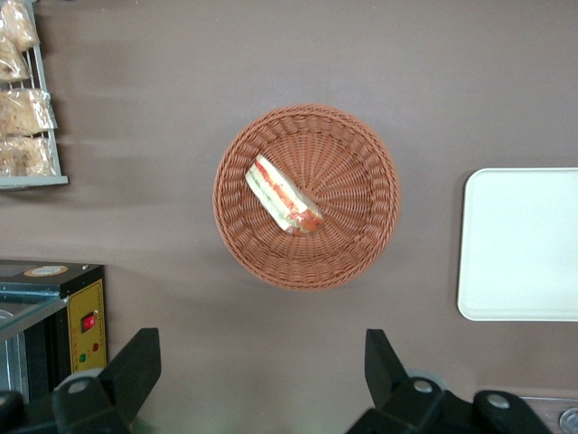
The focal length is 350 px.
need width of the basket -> I'd say 294 mm.
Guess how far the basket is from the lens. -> Roughly 552 mm.
